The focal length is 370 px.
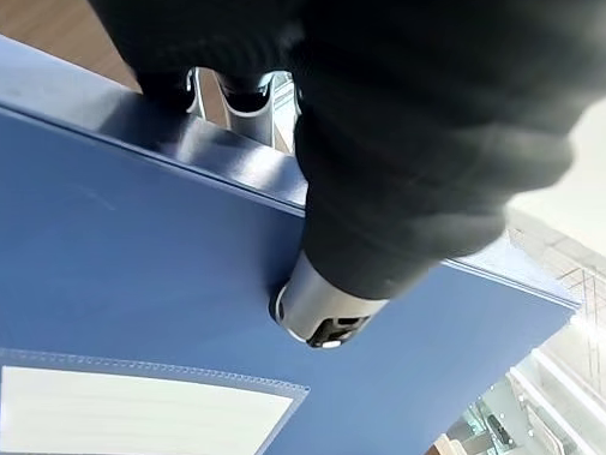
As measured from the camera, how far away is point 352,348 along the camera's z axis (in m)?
0.140

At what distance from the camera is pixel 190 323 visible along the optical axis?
0.388 ft

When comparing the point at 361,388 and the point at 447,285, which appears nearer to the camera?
the point at 447,285

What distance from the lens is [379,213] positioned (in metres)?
0.066

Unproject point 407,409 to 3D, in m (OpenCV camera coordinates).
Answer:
(0.048, 0.085, 0.170)

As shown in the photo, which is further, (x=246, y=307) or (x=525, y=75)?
(x=246, y=307)

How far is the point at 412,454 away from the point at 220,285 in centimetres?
15.7

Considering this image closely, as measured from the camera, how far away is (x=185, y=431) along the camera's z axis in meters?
0.146

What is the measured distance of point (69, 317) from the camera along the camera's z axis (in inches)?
4.30

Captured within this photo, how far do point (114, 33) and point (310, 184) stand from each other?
1.95 inches

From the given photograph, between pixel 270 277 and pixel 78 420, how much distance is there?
0.097 metres

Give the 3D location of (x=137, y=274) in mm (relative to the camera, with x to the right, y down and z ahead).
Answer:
(-48, 13, 105)

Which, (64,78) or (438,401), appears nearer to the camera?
(64,78)

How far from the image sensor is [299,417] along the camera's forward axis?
0.156 metres

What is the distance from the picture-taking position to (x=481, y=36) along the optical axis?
0.047 meters

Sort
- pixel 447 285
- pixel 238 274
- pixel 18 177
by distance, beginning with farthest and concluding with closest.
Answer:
pixel 447 285 → pixel 238 274 → pixel 18 177

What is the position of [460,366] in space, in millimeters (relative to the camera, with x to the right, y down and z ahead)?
(67, 60, 160)

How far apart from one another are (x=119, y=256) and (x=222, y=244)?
2.8 cm

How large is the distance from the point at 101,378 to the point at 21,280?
0.152ft

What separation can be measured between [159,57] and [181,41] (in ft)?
0.033

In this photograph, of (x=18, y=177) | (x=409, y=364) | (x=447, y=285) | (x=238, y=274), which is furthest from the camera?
(x=409, y=364)

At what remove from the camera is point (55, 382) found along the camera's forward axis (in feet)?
0.397

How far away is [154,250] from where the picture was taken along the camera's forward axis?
0.332 feet
